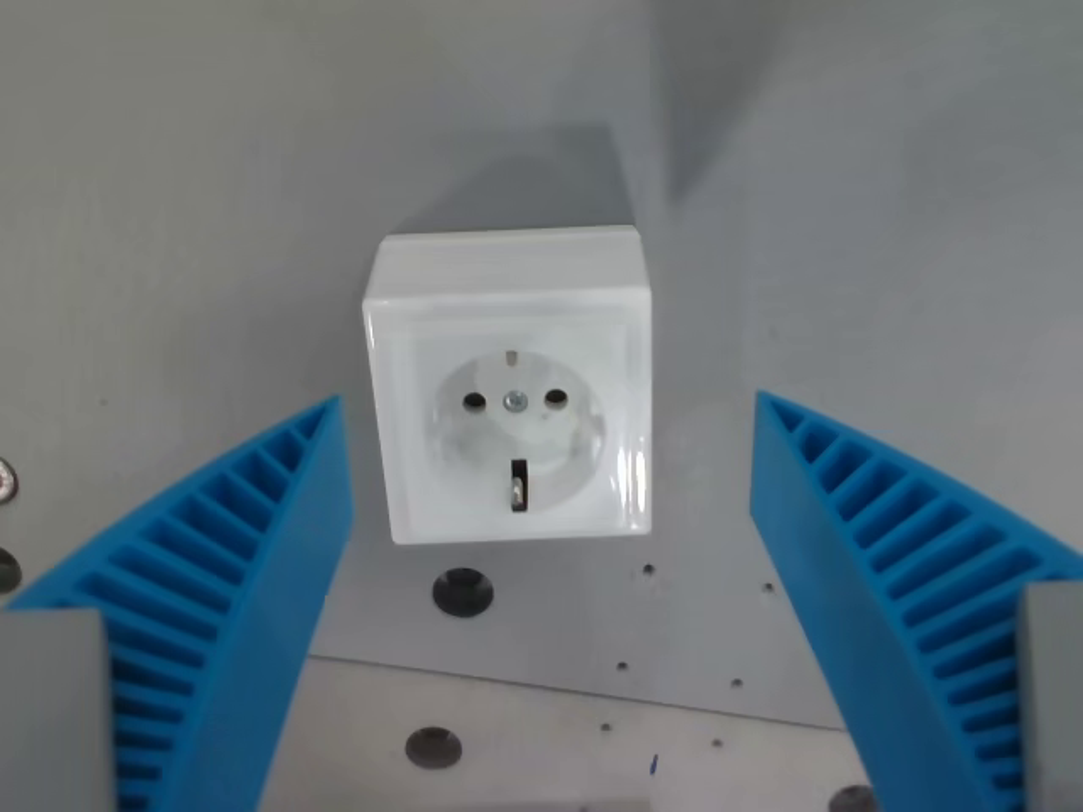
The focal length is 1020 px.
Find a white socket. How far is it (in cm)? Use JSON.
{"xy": [510, 337], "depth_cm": 21.5}
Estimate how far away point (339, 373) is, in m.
0.27
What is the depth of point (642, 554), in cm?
29.7
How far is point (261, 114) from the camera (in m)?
0.24
